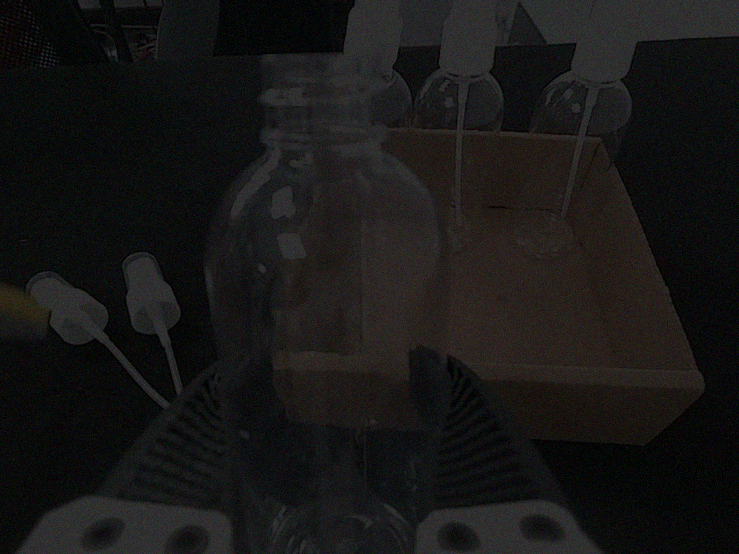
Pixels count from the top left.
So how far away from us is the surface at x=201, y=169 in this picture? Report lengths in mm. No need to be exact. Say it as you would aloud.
Three hundred seven millimetres.
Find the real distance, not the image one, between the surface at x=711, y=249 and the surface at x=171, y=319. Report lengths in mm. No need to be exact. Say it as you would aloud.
Two hundred seventy-one millimetres.
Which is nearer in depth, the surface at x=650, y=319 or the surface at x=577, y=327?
The surface at x=650, y=319.
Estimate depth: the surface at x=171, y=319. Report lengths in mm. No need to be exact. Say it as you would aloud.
Two hundred forty-seven millimetres.
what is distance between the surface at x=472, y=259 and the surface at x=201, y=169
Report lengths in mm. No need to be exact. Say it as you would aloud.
One hundred sixty-five millimetres.
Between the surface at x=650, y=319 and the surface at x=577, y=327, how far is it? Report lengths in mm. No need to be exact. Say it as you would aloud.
Thirty-eight millimetres.
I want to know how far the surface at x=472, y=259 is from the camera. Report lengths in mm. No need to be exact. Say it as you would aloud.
Two hundred sixty-seven millimetres.
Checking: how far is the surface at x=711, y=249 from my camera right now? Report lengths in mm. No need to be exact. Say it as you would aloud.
Two hundred sixty-nine millimetres.
